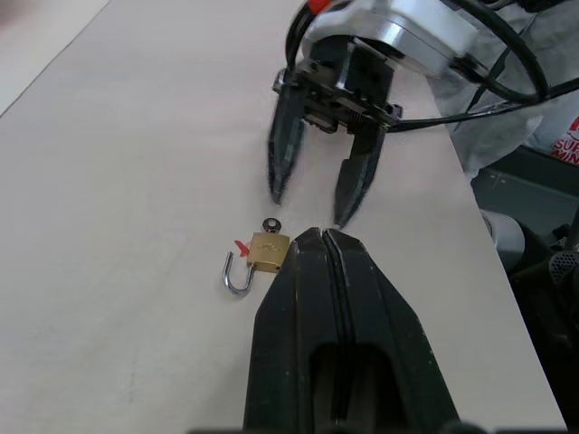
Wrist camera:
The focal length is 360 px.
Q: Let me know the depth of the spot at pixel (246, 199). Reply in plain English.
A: Looks like 9.7 inches.
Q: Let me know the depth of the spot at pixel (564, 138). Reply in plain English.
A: Looks like 37.6 inches.
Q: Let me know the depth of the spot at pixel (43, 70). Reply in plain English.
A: Looks like 13.3 inches.
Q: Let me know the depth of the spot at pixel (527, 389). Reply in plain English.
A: Looks like 7.1 inches.
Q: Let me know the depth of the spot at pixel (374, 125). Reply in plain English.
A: Looks like 9.1 inches.
